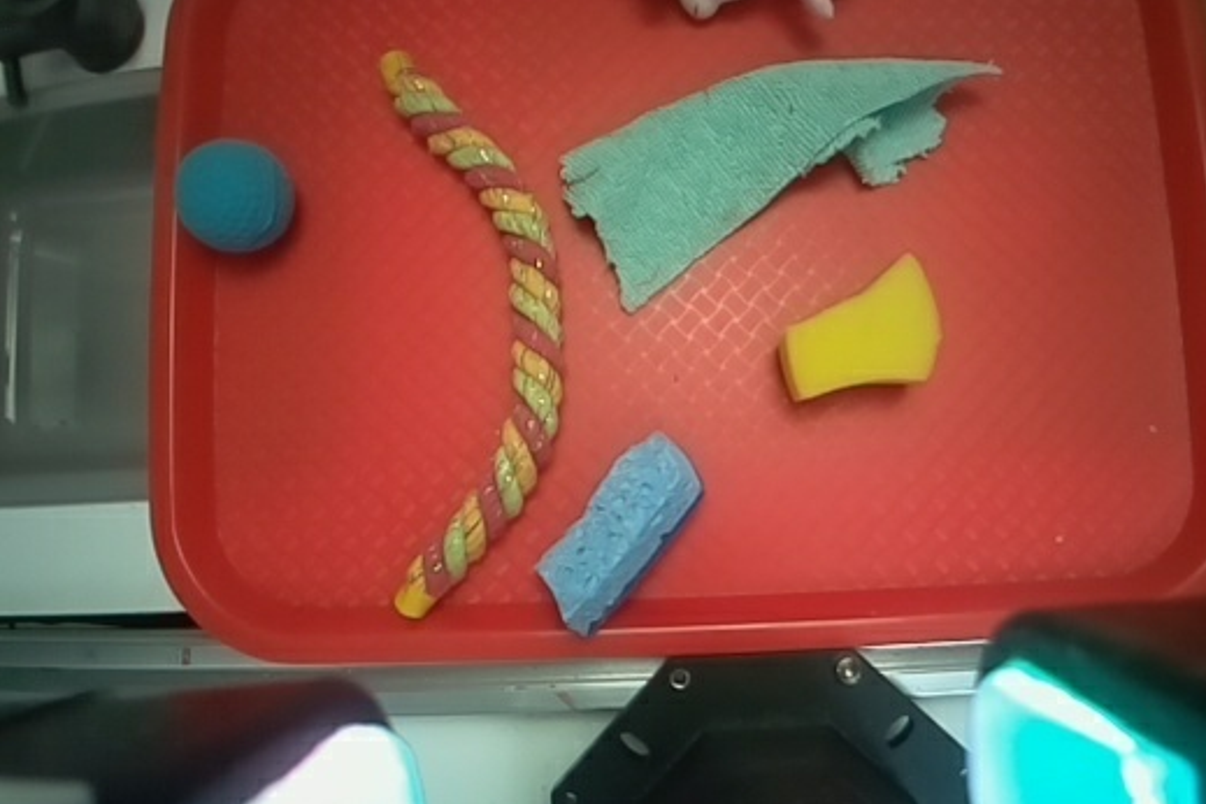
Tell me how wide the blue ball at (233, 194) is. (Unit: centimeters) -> ~4.0 cm.
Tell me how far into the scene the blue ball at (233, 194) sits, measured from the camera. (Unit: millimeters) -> ~257 mm.
